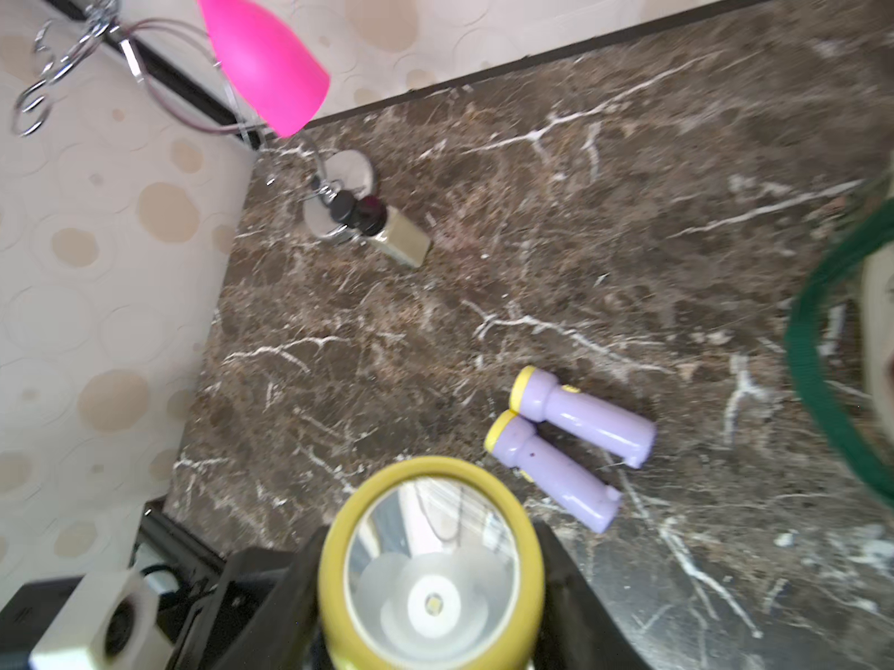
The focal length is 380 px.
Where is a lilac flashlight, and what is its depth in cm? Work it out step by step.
Position in the image: (599, 422)
Edges: (573, 434), (592, 396)
Size in the image = √((592 − 573)² + (434 − 396)²) = 42 px
Real size ≈ 3.7 cm
Depth = focal length × real size ÷ size in the image = 380 × 3.7 ÷ 42 = 33.5 cm
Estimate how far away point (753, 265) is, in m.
0.321
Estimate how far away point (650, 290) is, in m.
0.357
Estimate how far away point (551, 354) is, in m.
0.392
